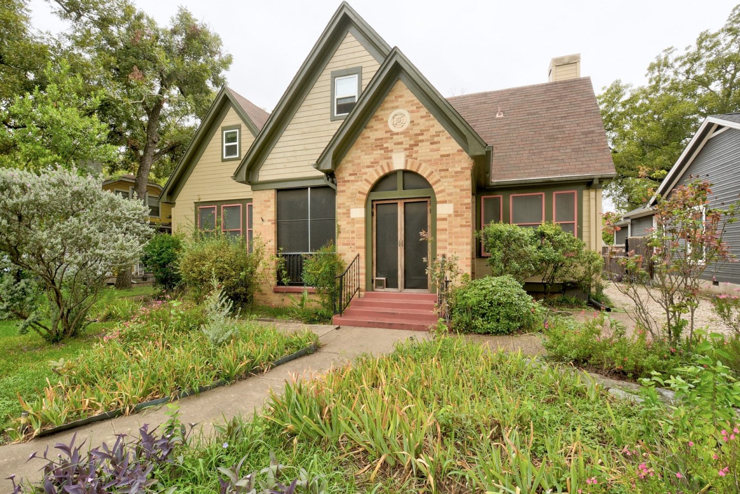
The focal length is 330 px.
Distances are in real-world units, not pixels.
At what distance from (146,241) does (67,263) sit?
1219 millimetres

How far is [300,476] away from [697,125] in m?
31.5

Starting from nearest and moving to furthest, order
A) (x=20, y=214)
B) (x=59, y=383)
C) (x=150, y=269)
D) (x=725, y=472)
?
(x=725, y=472), (x=59, y=383), (x=20, y=214), (x=150, y=269)

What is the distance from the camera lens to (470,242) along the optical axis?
732cm

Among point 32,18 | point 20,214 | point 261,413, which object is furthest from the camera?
point 32,18

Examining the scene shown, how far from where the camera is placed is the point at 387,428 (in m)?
2.60

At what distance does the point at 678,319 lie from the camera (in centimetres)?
400

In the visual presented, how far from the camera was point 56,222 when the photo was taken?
543 centimetres

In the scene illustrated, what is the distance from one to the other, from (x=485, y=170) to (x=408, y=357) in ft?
19.3

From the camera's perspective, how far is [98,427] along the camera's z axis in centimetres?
330

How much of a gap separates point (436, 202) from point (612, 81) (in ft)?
89.0

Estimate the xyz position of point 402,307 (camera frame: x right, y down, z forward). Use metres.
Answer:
(0.75, 1.38, 7.51)

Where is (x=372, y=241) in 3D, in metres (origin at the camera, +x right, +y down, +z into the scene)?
(0.08, -0.13, 8.34)

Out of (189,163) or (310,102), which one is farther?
(189,163)

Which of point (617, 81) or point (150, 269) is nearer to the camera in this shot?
point (150, 269)

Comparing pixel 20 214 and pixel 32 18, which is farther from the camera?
pixel 32 18

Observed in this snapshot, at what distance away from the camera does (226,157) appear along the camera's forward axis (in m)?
12.4

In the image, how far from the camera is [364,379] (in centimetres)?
340

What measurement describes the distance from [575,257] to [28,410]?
10.2 meters

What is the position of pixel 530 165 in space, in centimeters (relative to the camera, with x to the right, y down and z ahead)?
(481, -244, 974)

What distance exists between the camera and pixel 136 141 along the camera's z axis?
677 inches

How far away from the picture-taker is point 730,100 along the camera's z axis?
68.1ft

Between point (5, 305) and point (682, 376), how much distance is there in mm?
9863
